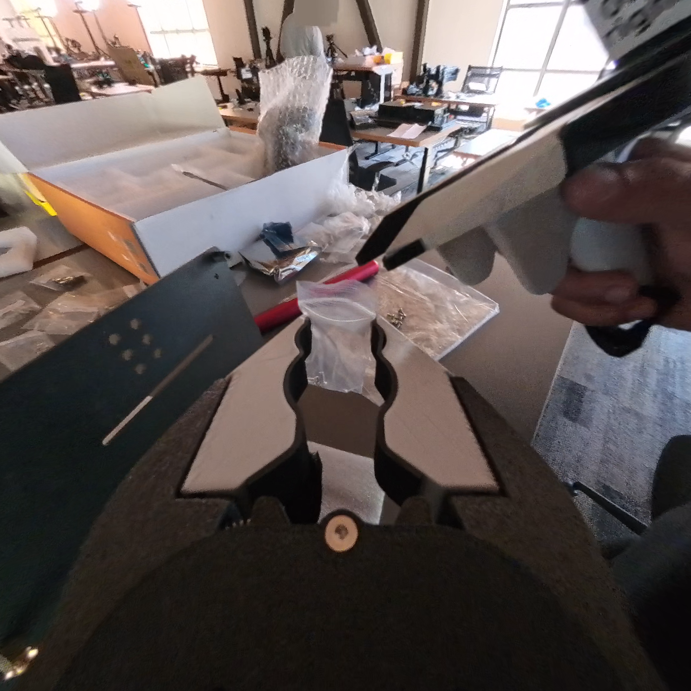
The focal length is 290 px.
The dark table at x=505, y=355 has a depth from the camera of 26.4 centimetres.
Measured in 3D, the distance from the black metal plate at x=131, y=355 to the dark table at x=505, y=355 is 27.5 centimetres.
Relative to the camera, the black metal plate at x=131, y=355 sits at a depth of 11.9 centimetres.
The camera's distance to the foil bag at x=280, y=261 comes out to 34.9 centimetres.
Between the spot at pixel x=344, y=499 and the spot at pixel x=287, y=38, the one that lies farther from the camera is the spot at pixel x=287, y=38.
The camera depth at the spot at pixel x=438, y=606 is 4.3 centimetres.
